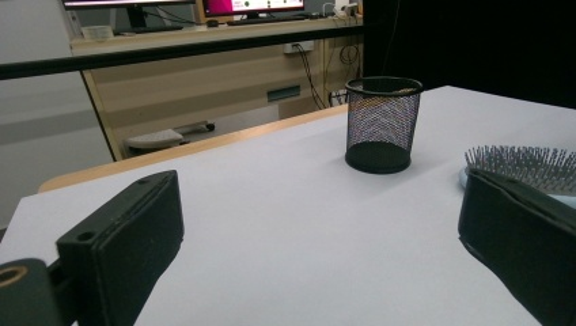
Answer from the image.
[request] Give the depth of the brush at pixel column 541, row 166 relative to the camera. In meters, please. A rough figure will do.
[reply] 0.31 meters
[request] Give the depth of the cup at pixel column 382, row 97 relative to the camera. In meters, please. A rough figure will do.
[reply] 0.31 meters
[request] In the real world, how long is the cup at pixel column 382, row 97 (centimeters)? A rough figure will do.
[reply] 13 centimeters
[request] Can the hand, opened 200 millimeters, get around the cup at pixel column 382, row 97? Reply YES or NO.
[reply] YES
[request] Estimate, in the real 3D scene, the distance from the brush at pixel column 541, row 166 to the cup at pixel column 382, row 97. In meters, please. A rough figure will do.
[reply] 0.18 meters
